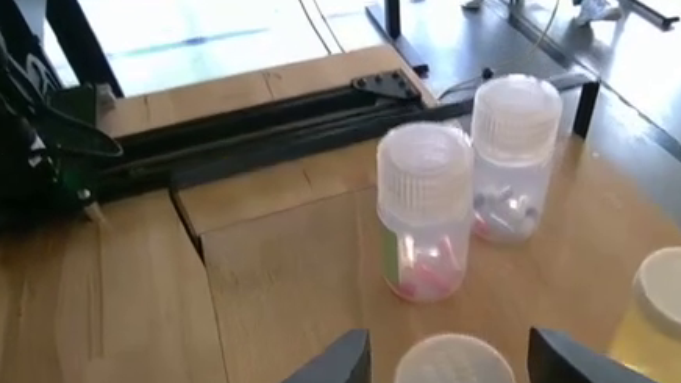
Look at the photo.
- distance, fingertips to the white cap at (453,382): 0.3 in
